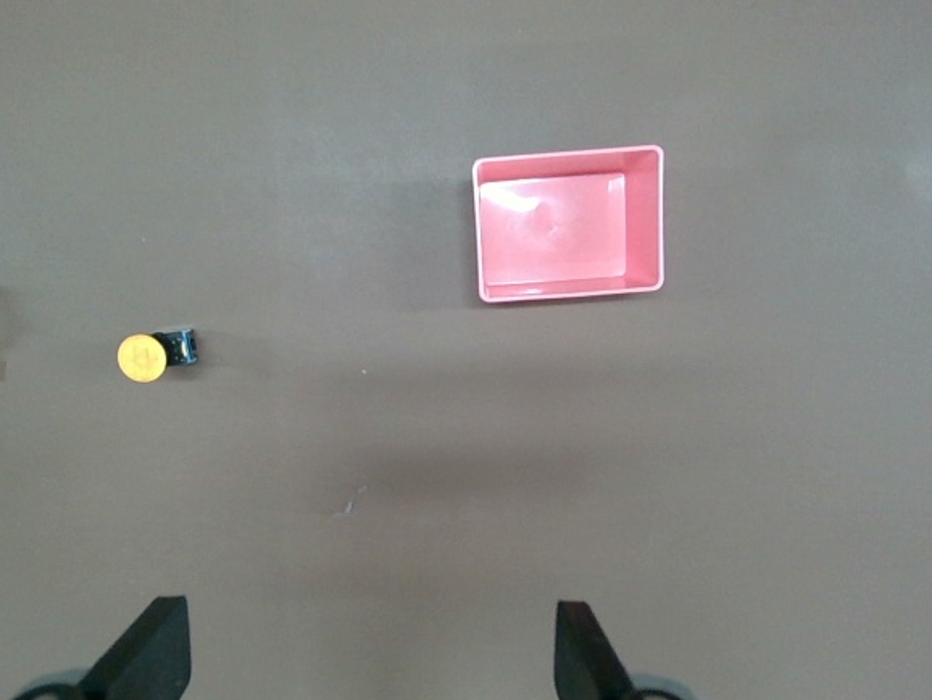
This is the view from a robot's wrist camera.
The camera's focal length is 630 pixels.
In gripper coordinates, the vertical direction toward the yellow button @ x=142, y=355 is up.
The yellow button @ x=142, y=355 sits 16.0 in from the gripper's fingertips.
